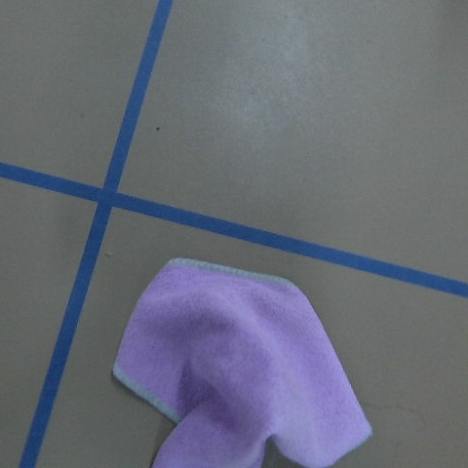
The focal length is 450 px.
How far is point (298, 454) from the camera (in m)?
0.244
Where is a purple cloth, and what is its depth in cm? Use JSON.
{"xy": [226, 348], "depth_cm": 24.4}
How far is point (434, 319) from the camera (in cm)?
31.6
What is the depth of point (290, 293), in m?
0.301
